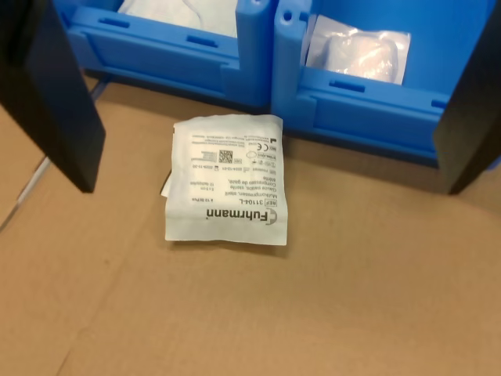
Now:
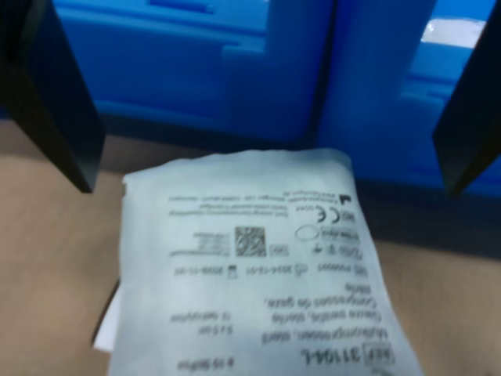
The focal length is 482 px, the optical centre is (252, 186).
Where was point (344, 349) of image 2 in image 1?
[257, 200]
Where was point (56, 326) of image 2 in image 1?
[143, 187]
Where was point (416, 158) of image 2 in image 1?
[314, 122]
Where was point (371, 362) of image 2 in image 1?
[267, 205]
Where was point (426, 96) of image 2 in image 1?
[309, 95]
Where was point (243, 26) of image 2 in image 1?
[231, 54]
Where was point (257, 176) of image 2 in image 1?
[233, 127]
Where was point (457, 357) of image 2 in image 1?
[318, 214]
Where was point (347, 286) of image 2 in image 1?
[264, 177]
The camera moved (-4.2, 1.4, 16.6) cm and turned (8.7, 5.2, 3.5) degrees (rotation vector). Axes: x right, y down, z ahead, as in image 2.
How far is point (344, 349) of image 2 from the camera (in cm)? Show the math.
Same point in image 1: (257, 200)
Lens distortion: small
Corrected for the turn = (257, 200) rotated by (-8.7, -5.2, -3.5) degrees = (216, 275)
Disparity in x = 216 - 344 = -128 px
Pixels from centre = 216 - 252 = -36 px
Depth = (focal length · move right - pixels from centre · move ahead) / disparity = (482 · (-4.2) - (-36) · 16.6) / (-128) = (-2024.4 - (-597.6)) / (-128) = -1426.8 / (-128) = 11.1 cm
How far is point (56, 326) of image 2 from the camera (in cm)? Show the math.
Same point in image 1: (143, 187)
Lens distortion: small
Corrected for the turn = (143, 187) rotated by (-8.7, -5.2, -3.5) degrees = (97, 270)
Disparity in y = 270 - 326 = -56 px
Pixels from centre = 270 - 186 = 84 px
Depth = (focal length · move down - pixels from centre · move ahead) / disparity = (482 · 1.4 - 84 · 16.6) / (-56) = (674.8 - 1394.4) / (-56) = -719.6 / (-56) = 12.8 cm
